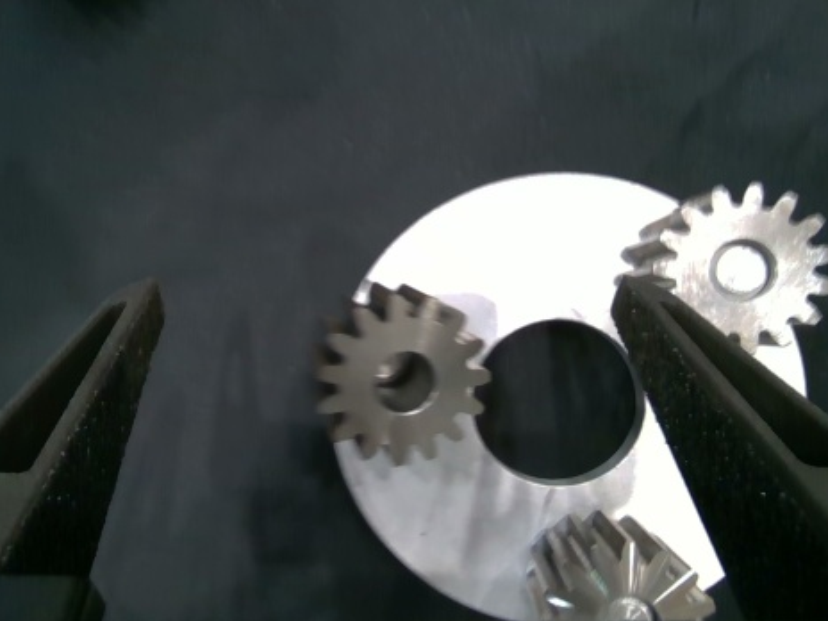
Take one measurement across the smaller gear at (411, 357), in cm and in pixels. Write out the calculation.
Physical size ≈ 4.5 cm
Edge pixels: (364, 453), (440, 302)
Size in pixels = √((440 - 364)² + (453 - 302)²) = 169 px
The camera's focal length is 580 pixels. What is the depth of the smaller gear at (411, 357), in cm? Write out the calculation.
Depth = focal length × physical size / size in pixels = 580 × 4.5 / 169 = 15.4 cm
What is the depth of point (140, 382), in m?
0.114
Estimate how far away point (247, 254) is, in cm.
20.1
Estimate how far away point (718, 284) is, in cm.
14.4
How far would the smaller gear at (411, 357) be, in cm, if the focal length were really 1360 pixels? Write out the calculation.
Depth = focal length × physical size / size in pixels = 1360 × 4.5 / 169 = 36.2 cm
